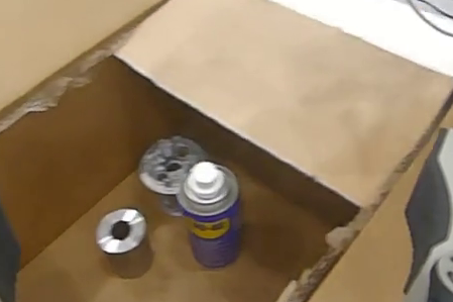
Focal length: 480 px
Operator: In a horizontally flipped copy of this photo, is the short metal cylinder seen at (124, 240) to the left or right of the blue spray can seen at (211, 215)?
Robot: right
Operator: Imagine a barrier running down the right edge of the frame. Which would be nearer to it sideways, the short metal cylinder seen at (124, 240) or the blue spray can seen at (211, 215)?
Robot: the blue spray can
